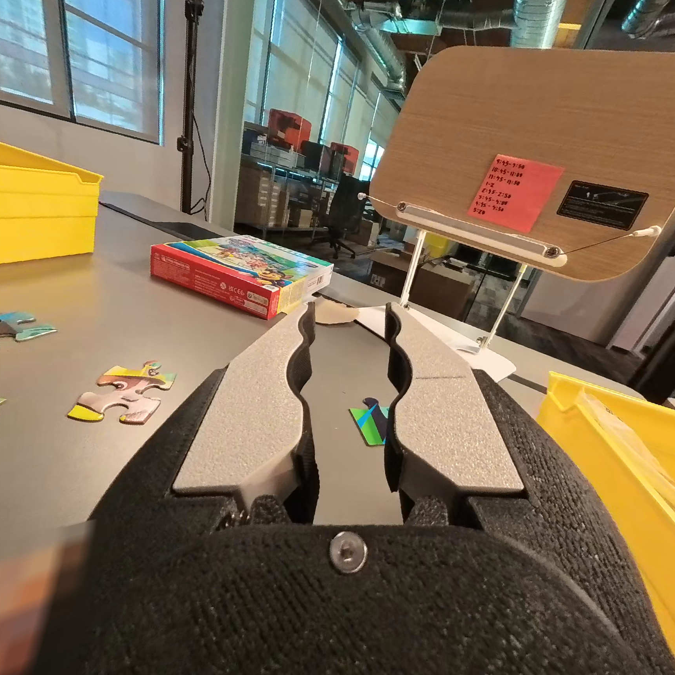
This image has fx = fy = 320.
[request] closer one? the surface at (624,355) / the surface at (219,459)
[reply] surface at (219,459)
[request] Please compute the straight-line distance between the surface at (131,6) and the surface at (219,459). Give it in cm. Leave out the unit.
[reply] 395.3
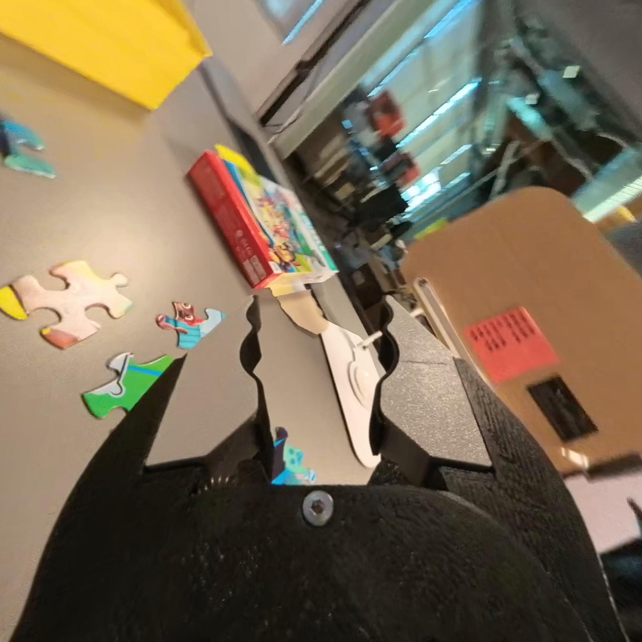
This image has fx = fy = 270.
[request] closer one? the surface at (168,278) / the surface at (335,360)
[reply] surface at (168,278)
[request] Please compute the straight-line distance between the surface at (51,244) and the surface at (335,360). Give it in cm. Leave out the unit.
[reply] 32.8
